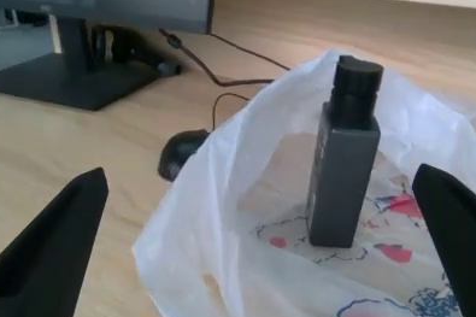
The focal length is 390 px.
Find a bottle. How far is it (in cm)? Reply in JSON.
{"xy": [344, 159], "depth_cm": 26.7}
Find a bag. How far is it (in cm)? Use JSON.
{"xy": [236, 293], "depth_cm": 21.3}
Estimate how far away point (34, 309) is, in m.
0.078
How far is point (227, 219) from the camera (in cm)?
25.0
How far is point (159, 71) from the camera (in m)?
0.657
